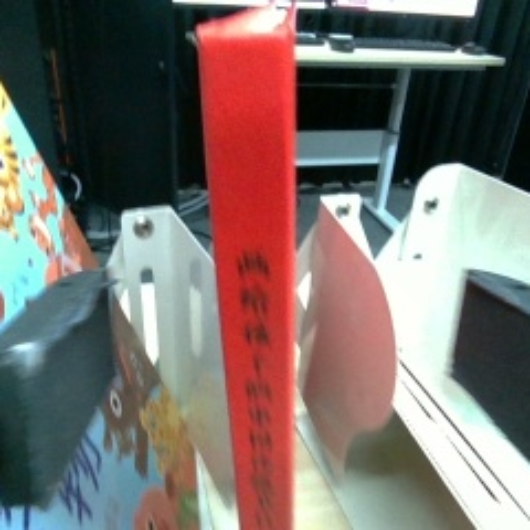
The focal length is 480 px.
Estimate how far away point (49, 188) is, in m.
0.197
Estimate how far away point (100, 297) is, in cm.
8.2
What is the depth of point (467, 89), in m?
2.352
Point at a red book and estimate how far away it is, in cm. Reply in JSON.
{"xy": [248, 38], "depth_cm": 5.5}
